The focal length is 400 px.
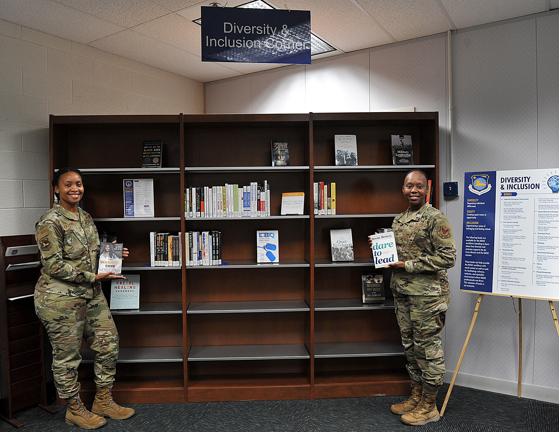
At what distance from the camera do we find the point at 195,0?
2.99m

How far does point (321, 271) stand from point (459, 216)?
1.31 meters

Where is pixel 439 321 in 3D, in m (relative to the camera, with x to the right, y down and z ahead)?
(1.15, 0.76, 2.90)

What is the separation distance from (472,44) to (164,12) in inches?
102

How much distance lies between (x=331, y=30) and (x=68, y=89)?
8.04 feet

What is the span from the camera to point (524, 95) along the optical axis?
3.26 meters

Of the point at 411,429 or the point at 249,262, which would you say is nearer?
the point at 411,429

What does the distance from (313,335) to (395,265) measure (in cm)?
92

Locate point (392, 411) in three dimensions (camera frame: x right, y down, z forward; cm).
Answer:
(87, 150, 308)

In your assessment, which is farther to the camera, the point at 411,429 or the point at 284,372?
the point at 284,372

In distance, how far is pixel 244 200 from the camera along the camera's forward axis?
336 centimetres

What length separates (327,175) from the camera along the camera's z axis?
3.60 m

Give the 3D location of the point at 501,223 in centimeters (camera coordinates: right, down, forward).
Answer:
(164, 5, 297)

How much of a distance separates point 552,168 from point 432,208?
3.27 feet

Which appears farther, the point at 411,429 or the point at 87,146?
the point at 87,146

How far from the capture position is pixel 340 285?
362 centimetres

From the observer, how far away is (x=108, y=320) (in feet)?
10.1

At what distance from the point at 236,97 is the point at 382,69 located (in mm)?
1795

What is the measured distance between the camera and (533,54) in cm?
321

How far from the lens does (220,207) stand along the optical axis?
3.34 meters

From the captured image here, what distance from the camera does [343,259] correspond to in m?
3.41
